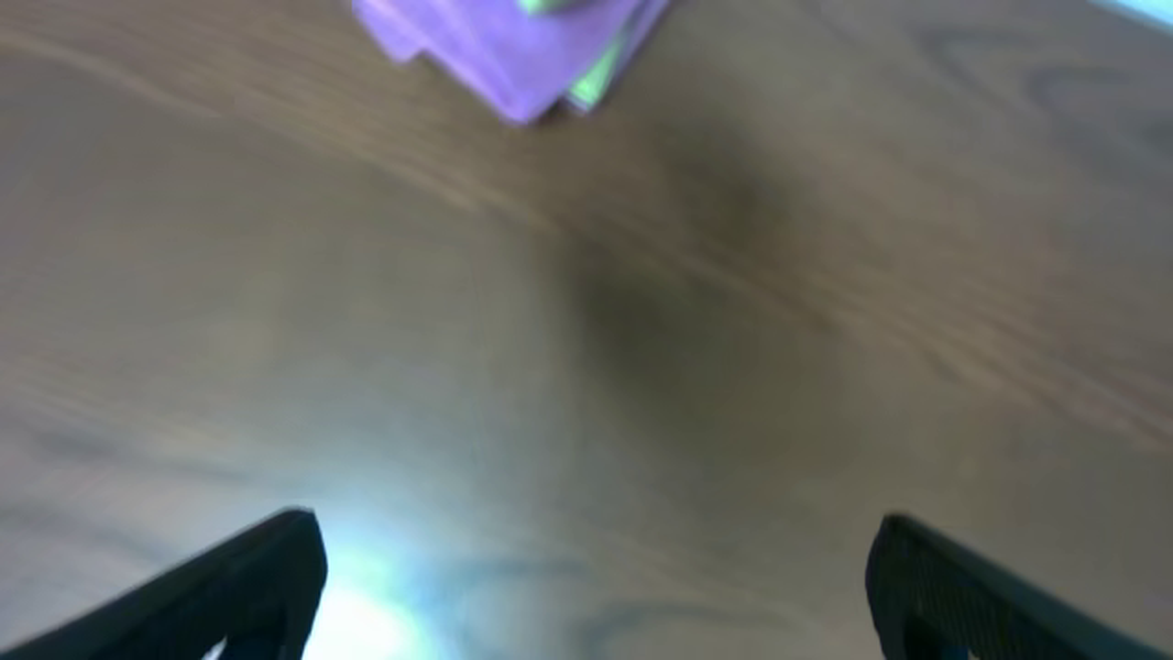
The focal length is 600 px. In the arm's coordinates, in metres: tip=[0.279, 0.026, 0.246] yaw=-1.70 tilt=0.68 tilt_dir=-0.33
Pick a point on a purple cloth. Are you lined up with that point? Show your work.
Purple cloth: pixel (519, 55)
Going straight down, the gripper lands at: (515, 479)
Offset right in the image: about -0.010 m
Offset up in the image: about 0.221 m
Image right, in the arm's axes = (cos(yaw), sin(yaw)) = (cos(-1.70), sin(-1.70)) = (-0.129, -0.992)
Image up, in the arm's axes = (-sin(yaw), cos(yaw)) = (0.992, -0.129)
Move = offset right * image right + offset up * image up = -0.010 * (-0.129, -0.992) + 0.221 * (0.992, -0.129) = (0.221, -0.019) m
Target = tip + move = (0.279, 0.026) + (0.221, -0.019) = (0.500, 0.007) m
Distance to move = sqrt(0.221^2 + (-0.019)^2) = 0.222 m
Lined up (within 0.02 m)? 0.222 >= 0.02, so no
